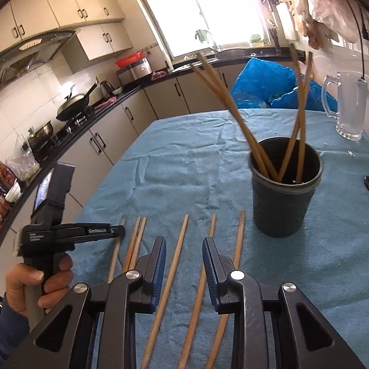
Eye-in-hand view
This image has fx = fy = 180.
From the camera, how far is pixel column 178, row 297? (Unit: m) Roughly 0.180 m.
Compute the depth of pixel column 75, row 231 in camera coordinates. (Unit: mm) Roughly 157 mm.
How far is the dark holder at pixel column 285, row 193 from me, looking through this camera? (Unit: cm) Roughly 13.6 cm.
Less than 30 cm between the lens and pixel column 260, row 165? Yes.
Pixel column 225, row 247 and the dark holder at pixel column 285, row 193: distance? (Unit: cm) Roughly 11.2 cm.
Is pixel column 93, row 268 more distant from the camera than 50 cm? No.
